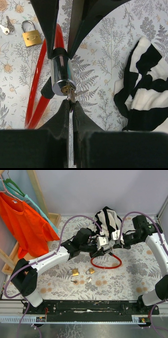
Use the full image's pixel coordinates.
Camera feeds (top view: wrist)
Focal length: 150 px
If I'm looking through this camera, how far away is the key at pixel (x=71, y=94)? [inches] 5.7 in
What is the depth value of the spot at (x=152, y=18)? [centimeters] 47.3 cm
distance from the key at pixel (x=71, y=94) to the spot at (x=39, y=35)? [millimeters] 258 mm
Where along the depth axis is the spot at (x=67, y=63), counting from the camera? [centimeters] 16.3 cm
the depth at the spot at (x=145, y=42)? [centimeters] 44.0 cm
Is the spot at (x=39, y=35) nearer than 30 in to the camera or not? yes
